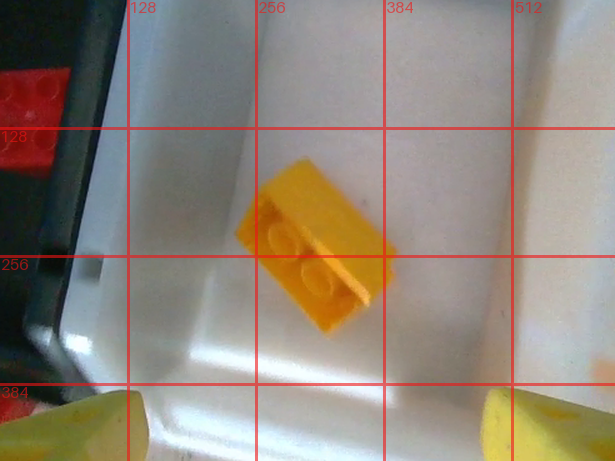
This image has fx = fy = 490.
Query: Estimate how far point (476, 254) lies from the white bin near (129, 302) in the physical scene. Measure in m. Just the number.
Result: 0.116
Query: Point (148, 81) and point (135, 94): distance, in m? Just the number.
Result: 0.004
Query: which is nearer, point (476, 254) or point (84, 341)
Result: point (84, 341)
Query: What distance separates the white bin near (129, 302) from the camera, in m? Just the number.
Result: 0.128
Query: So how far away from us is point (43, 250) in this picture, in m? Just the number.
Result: 0.113
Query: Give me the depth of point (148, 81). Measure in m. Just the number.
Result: 0.117
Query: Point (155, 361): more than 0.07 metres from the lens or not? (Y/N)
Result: Y
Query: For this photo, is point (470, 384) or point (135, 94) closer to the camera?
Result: point (135, 94)
